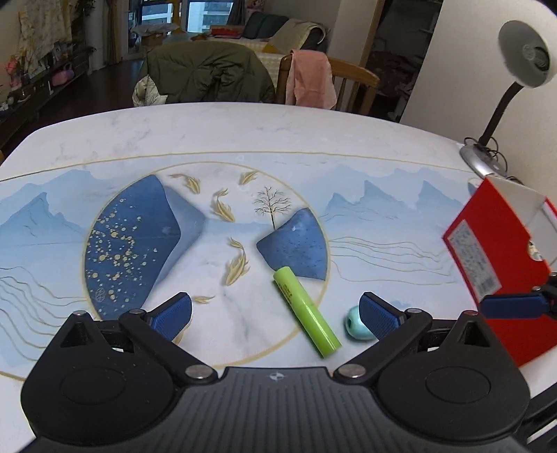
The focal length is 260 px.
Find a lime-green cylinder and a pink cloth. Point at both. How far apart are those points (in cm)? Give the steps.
Lime-green cylinder: pixel (306, 310), depth ≈ 19.9 cm
Pink cloth: pixel (310, 80), depth ≈ 93.6 cm
Offset in the image plane ≈ 69.3 cm
Depth offset = 93.6 - 19.9 = 73.7 cm
Total distance = √(offset in the image plane² + depth offset²) = √(69.3² + 73.7²) = 101.2 cm
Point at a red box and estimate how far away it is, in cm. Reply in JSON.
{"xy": [497, 265], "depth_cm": 21.2}
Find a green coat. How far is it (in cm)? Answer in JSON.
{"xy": [205, 77], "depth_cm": 95.2}
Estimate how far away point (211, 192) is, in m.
0.292
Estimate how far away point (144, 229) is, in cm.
24.2
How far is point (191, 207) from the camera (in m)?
0.272
